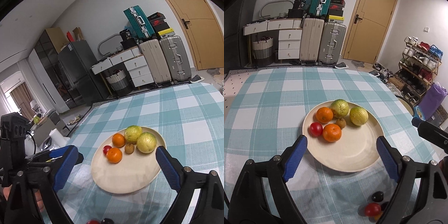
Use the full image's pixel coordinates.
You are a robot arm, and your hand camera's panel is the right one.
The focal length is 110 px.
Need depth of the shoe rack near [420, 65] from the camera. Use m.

1.22 metres

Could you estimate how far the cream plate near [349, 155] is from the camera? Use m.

0.24 metres

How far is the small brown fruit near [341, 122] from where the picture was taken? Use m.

0.27 metres

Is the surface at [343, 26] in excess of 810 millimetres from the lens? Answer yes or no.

Yes

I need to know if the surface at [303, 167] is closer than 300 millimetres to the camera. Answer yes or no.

Yes

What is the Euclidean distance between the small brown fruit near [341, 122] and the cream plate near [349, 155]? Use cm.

9 centimetres

